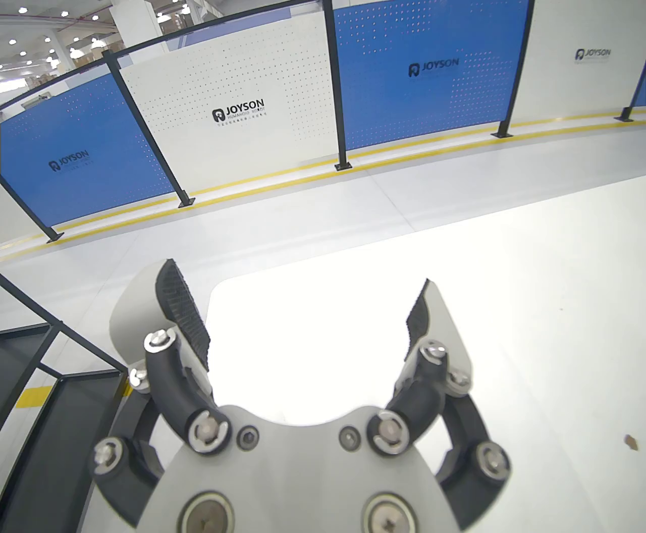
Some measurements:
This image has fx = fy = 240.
the spot at pixel (501, 290) depth - 0.31 metres.
the spot at pixel (294, 368) depth from viewpoint - 0.29 metres.
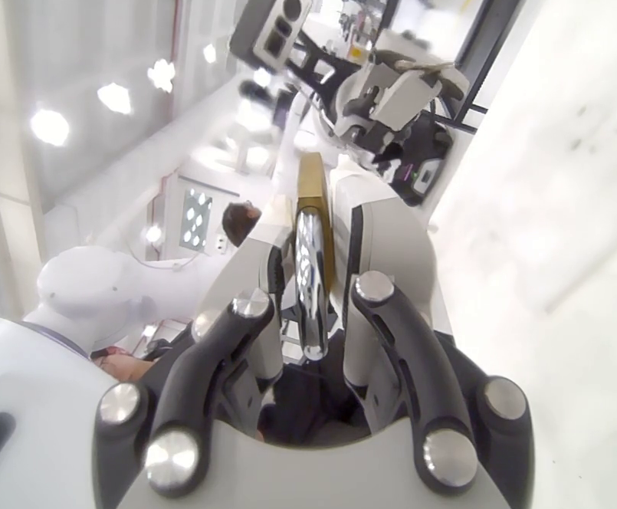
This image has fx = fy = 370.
the spot at pixel (49, 236) depth - 4.78 metres.
the spot at pixel (159, 27) depth from viewpoint - 4.78 metres.
